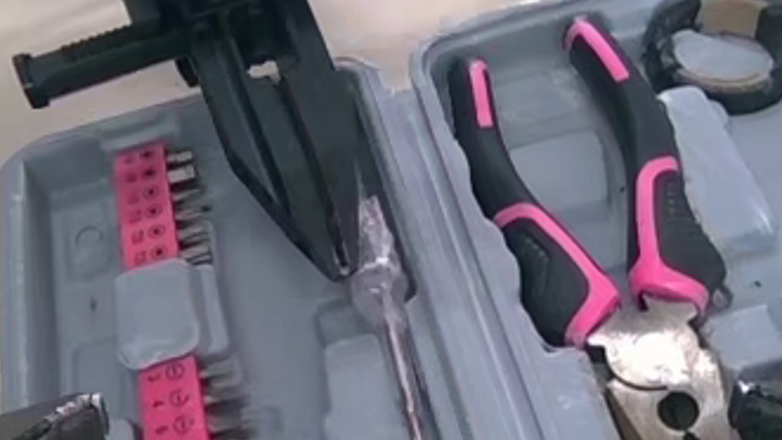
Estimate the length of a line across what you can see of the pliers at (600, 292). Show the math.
Physical span ≈ 4.9 cm
Edges: (532, 319), (717, 249)
Span in pixels = √((717 - 532)² + (319 - 249)²) = 198 px
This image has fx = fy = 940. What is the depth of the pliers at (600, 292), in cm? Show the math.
Distance = focal length × physical span / span in pixels = 940 × 4.9 / 198 = 23.3 cm
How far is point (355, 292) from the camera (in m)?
0.245
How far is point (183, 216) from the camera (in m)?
0.272
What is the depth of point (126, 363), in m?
0.243
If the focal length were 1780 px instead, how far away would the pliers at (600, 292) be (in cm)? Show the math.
Distance = focal length × physical span / span in pixels = 1780 × 4.9 / 198 = 44.1 cm
